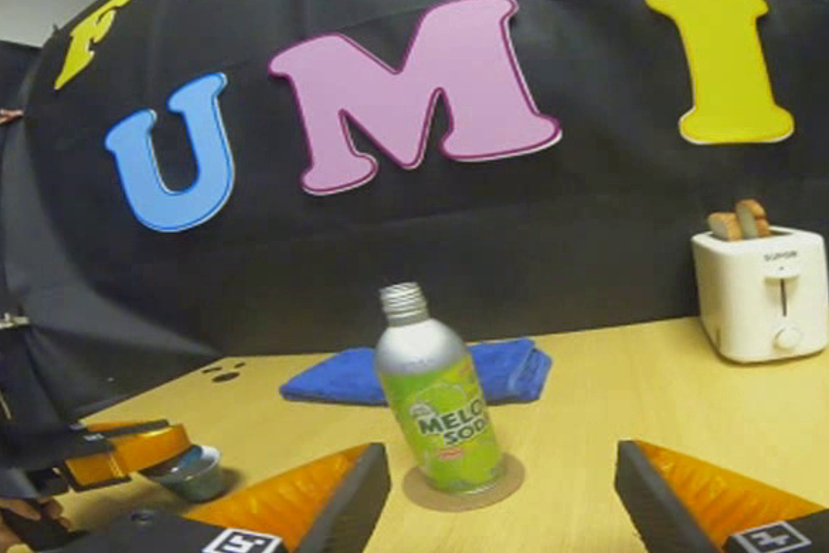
In camera coordinates, the bottle has a depth of 30 cm.
The camera is separated from the white toaster by 44 cm.
The breadth of the bottle is about 6 cm.
Depth-wise, of the round coaster and the towel, the nearer is the round coaster.
